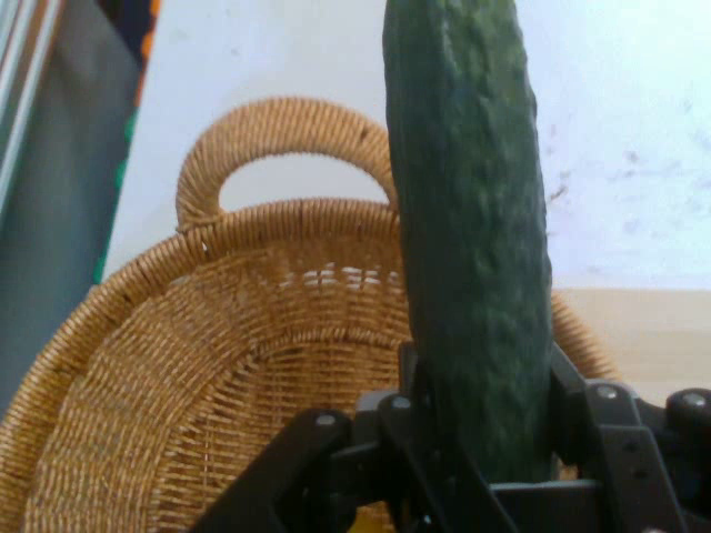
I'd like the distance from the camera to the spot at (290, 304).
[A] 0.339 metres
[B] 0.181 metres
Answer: [A]
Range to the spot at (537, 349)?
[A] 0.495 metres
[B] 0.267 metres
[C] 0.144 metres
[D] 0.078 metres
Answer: [C]
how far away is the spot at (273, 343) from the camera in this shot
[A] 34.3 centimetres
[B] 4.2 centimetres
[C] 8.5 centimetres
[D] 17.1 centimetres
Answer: [A]
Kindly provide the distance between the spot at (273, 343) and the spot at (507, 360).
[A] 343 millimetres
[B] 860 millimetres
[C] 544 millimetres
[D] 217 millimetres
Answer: [D]
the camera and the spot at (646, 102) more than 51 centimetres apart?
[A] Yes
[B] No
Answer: [B]
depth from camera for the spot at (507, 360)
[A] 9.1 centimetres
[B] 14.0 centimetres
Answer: [B]
